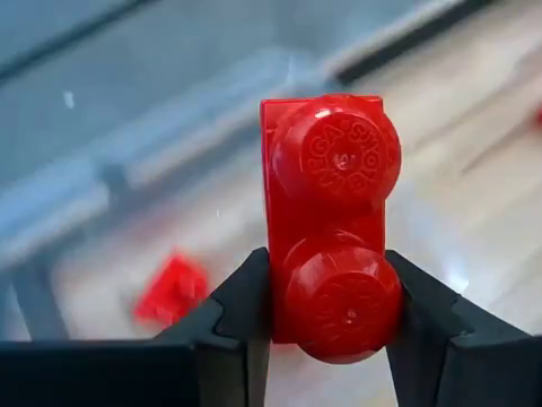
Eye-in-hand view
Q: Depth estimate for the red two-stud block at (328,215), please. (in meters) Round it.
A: 0.09
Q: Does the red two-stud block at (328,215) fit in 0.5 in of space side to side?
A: no
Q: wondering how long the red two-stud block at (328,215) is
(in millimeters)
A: 60
